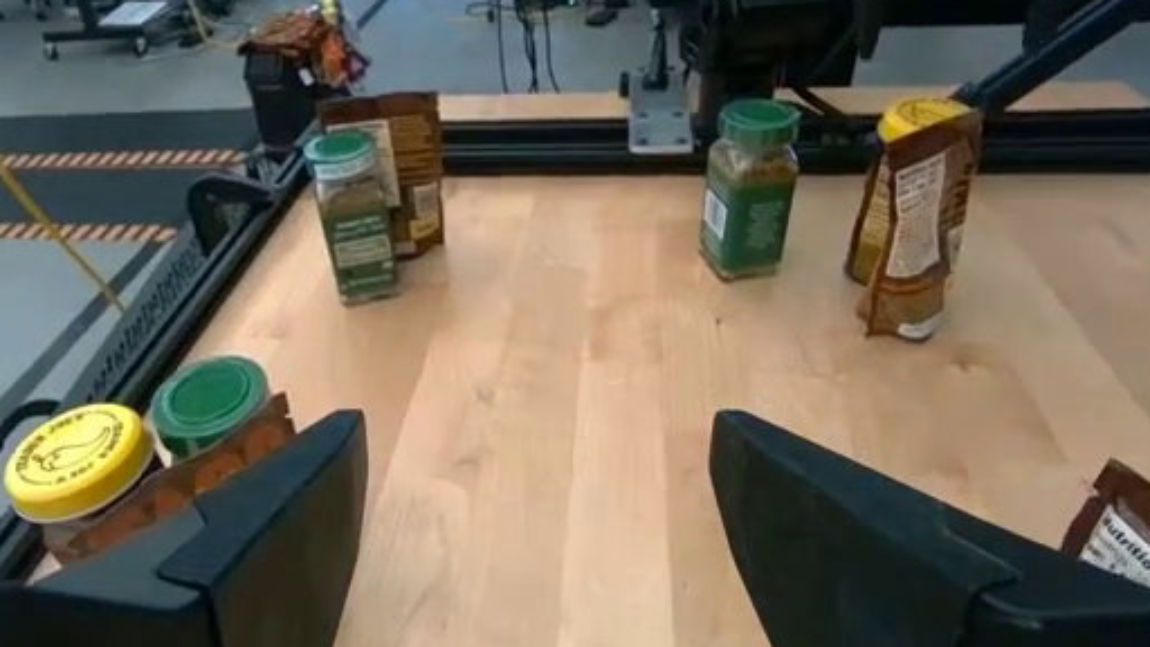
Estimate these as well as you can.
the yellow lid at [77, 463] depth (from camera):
25.3 cm.
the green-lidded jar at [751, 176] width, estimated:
5.1 cm.
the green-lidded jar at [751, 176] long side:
10.8 cm.
